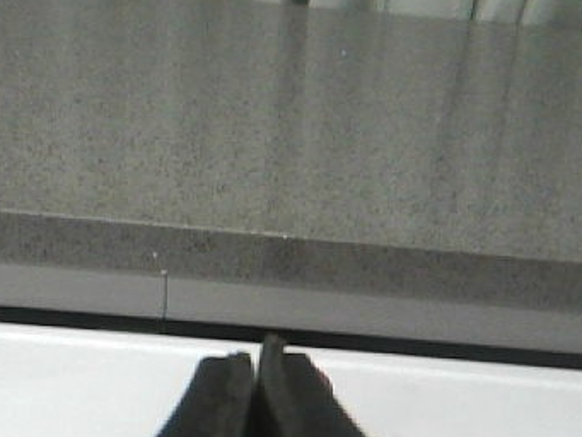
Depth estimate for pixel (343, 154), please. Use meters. About 0.694 meters.
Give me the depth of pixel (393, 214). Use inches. About 23.9 inches.
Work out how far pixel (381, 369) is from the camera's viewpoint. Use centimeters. About 60.1 centimeters.
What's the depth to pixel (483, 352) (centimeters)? About 62.6 centimeters.
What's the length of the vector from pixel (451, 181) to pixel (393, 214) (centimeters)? About 8.2 centimeters.
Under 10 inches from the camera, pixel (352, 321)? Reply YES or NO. NO.
